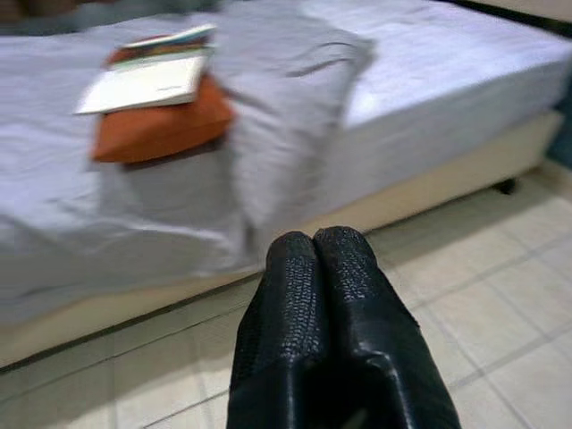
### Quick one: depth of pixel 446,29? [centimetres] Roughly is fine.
101 centimetres.

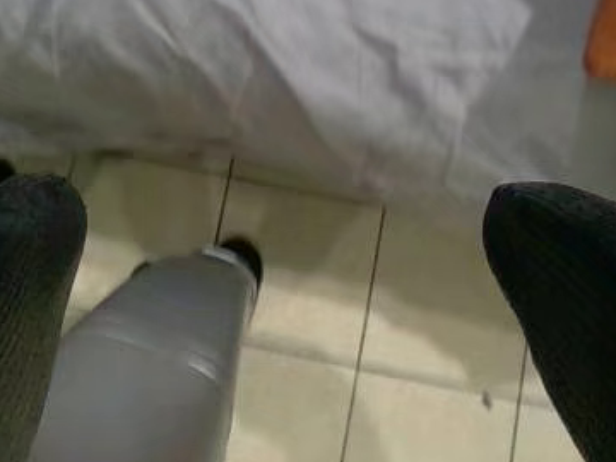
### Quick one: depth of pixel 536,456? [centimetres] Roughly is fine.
83 centimetres.

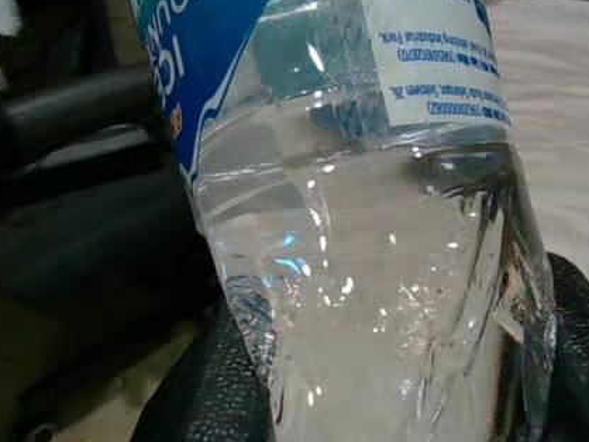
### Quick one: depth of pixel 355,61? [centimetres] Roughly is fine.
7 centimetres.

